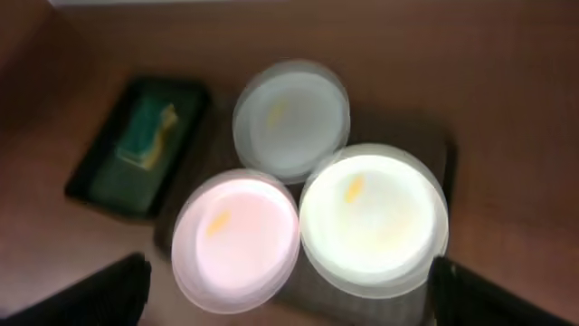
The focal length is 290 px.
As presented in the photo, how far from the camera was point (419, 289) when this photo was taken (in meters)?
0.35

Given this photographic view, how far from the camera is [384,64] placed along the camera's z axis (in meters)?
0.50

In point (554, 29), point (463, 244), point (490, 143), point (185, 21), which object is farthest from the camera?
point (185, 21)

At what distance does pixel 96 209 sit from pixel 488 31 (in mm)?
737

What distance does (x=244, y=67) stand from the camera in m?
0.58

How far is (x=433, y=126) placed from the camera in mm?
431

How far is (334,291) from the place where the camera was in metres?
0.38

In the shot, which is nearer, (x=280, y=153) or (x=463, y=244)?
(x=463, y=244)

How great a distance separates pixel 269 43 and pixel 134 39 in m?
0.36

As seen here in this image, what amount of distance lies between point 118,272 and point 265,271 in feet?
1.13

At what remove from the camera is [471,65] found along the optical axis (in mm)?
460

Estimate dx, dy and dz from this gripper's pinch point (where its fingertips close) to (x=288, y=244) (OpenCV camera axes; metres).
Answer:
(0.002, 0.079, 0.312)

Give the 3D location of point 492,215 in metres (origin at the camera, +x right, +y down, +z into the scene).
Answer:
(0.260, 0.068, 0.367)

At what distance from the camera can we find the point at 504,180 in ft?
1.25

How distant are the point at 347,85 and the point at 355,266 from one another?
29.2 cm

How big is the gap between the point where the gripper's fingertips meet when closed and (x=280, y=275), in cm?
31.7

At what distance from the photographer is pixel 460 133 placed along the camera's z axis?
16.50 inches

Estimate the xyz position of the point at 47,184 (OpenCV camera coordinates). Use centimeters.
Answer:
(-47.6, 4.5, 57.8)

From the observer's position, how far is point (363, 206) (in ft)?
1.33

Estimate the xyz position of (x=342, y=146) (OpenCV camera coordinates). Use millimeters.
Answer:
(85, -24, 451)

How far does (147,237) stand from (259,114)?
0.27m

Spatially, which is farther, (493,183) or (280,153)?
(280,153)

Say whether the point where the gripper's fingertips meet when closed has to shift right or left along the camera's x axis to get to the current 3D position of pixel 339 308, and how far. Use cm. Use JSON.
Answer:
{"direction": "right", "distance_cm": 6.6}

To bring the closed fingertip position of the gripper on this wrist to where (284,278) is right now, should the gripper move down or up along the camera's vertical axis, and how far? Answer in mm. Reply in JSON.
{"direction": "down", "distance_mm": 118}

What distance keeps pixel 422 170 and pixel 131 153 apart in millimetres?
499

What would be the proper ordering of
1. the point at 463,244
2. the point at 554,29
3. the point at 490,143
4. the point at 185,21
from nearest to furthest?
the point at 463,244 → the point at 490,143 → the point at 554,29 → the point at 185,21
